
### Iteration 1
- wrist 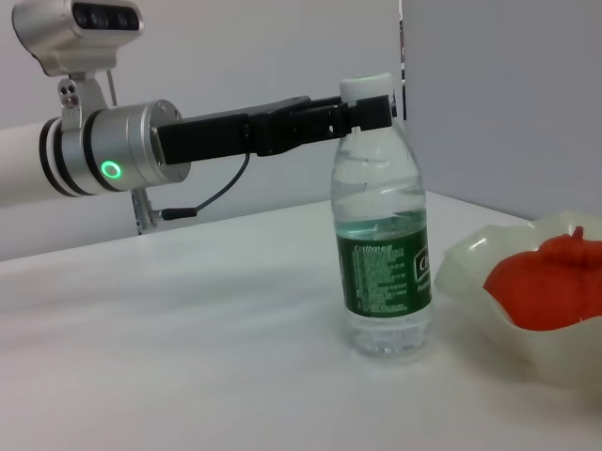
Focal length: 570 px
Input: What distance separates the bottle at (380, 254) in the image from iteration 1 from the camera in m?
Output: 0.354 m

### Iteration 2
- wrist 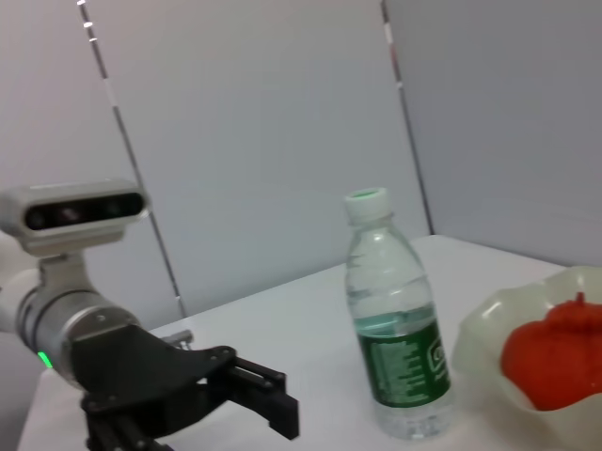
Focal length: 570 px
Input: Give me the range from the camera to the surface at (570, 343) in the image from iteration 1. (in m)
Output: 0.310 m
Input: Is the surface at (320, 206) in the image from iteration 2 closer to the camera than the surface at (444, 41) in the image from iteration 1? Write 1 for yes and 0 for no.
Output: 0
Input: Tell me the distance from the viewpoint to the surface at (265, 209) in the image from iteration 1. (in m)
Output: 0.811 m
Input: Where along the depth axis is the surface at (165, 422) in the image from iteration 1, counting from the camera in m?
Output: 0.332 m
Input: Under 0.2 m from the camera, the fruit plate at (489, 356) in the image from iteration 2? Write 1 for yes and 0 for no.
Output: 0
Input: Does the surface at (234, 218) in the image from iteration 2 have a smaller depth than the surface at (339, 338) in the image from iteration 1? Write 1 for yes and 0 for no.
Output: 0
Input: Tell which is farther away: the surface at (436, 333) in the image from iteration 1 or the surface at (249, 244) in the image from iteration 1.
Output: the surface at (249, 244) in the image from iteration 1
